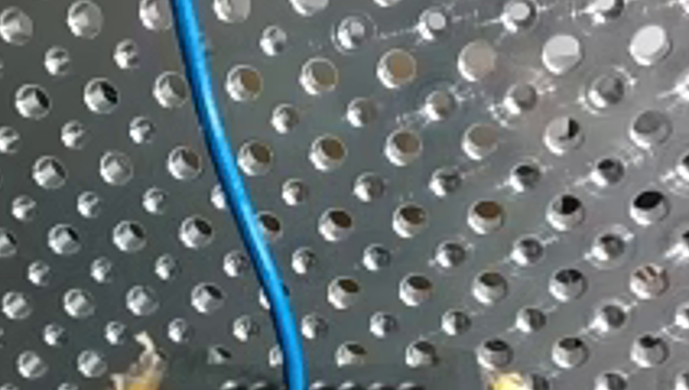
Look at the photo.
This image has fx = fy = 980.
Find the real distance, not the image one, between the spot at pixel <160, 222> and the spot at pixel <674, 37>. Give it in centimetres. 14.0 cm
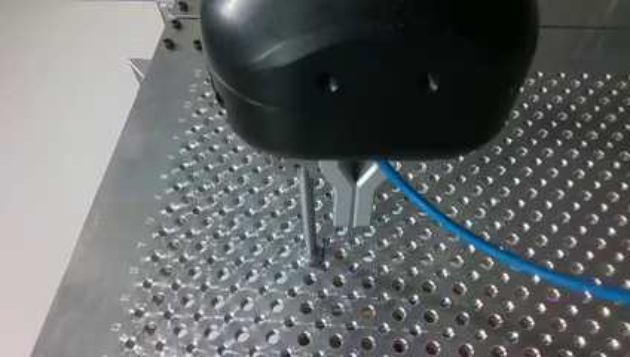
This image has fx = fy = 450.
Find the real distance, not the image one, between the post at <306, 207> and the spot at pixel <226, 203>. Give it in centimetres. 10.3 cm
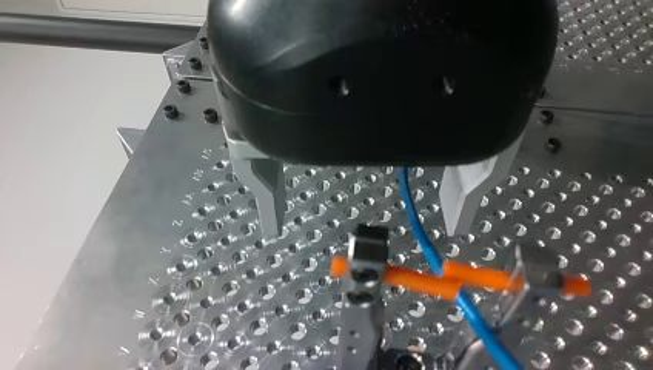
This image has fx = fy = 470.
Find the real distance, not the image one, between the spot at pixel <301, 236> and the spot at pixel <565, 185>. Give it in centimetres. 17.4 cm
